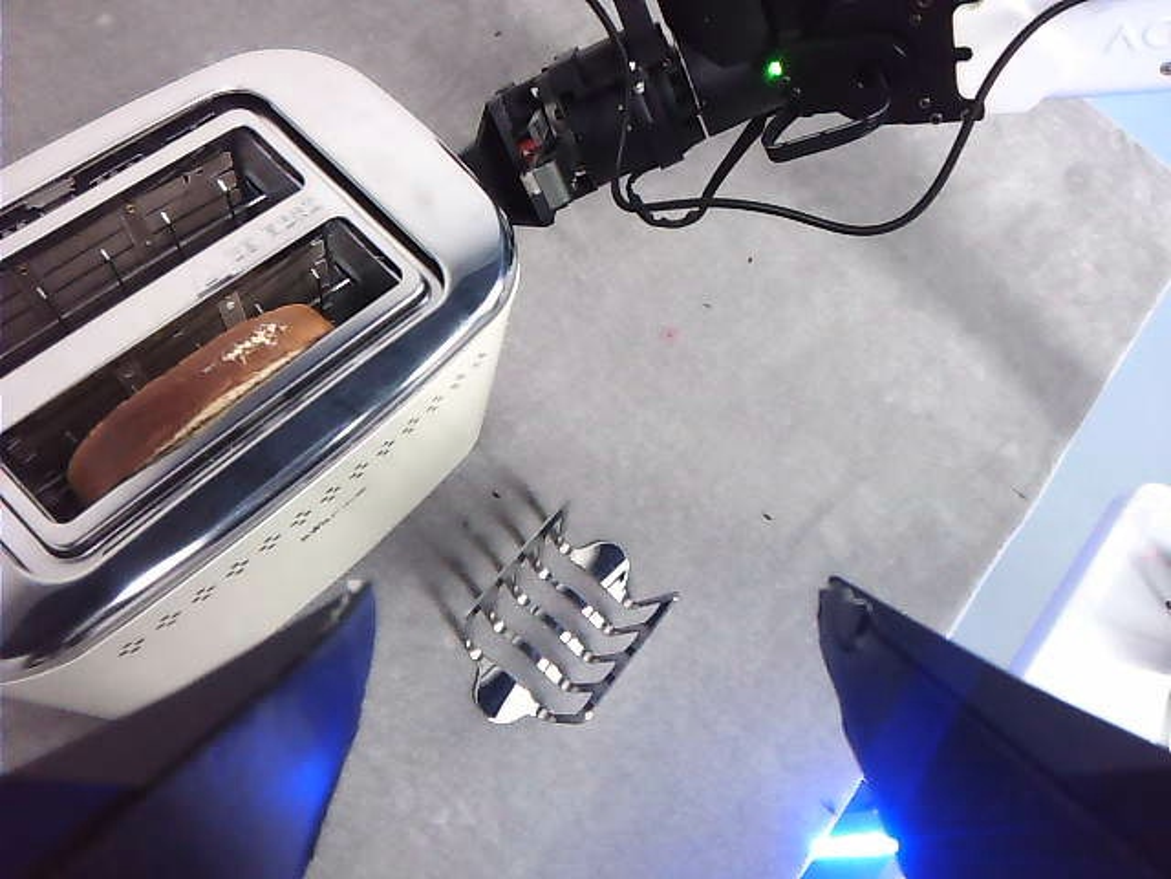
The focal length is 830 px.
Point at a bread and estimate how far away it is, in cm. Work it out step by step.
Location: (213, 376)
Endpoints: (70, 482), (308, 306)
Size in the image = √((308 − 70)² + (482 − 306)²) = 296 px
Physical size ≈ 10.0 cm
Depth = focal length × physical size / size in the image = 830 × 10.0 / 296 = 28.0 cm
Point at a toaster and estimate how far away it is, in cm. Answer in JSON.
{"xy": [269, 182], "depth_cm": 33.6}
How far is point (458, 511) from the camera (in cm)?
47.2
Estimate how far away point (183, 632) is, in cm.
30.6
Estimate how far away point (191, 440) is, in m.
0.267
